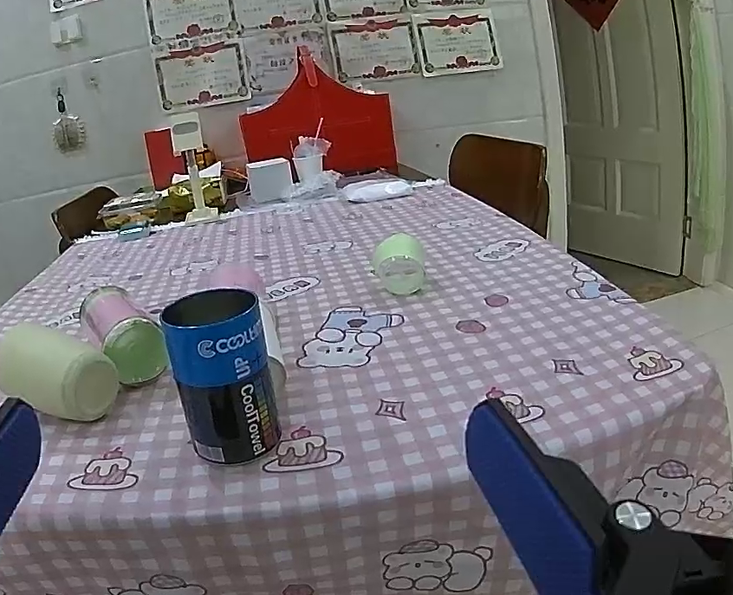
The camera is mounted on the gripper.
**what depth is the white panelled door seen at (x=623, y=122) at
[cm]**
~225.9 cm

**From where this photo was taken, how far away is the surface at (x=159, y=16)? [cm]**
~136.5 cm

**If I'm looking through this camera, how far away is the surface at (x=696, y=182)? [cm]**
~201.7 cm

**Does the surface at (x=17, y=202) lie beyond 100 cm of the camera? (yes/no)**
yes

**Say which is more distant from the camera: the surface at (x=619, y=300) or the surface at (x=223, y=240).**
the surface at (x=223, y=240)

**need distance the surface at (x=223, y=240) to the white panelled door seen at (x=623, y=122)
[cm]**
~213.5 cm

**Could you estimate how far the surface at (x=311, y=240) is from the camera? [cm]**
~86.1 cm

